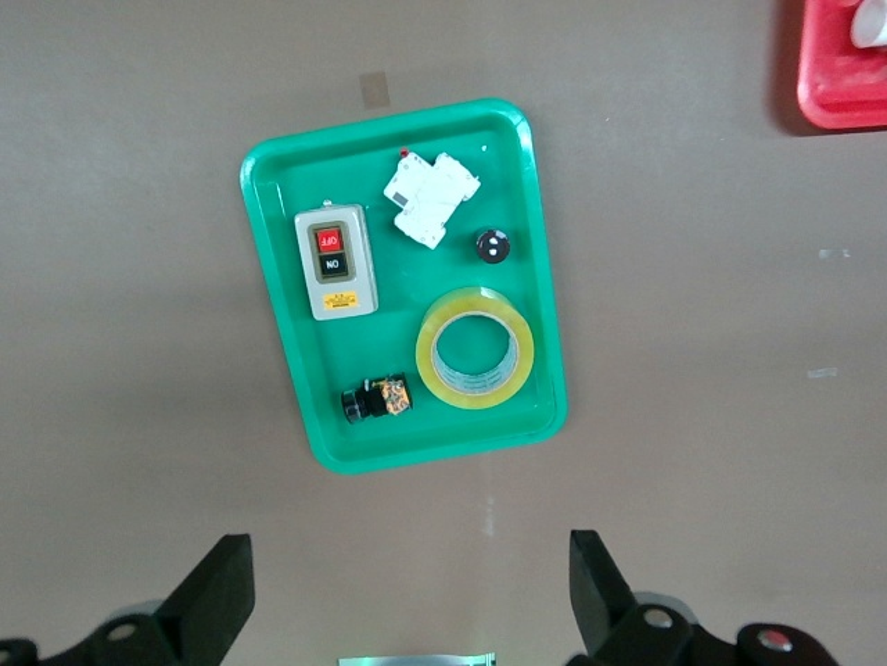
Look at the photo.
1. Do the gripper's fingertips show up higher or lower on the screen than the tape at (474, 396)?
lower
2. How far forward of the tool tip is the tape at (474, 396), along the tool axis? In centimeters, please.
around 35.2 centimeters
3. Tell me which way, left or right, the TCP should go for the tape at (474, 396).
right
